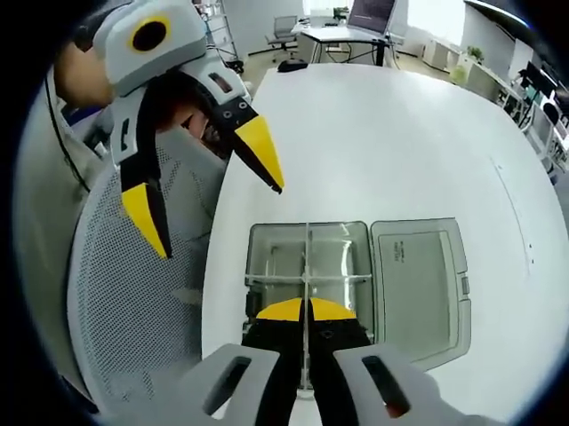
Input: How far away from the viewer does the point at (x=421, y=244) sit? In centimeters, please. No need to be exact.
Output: 17 centimeters
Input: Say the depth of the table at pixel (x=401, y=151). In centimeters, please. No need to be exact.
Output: 27 centimeters
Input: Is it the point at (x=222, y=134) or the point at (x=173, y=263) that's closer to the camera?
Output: the point at (x=222, y=134)
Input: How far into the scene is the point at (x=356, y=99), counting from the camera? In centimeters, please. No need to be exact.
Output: 35 centimeters
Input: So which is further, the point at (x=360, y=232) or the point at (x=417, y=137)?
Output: the point at (x=417, y=137)
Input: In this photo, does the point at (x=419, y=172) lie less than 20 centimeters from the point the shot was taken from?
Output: no
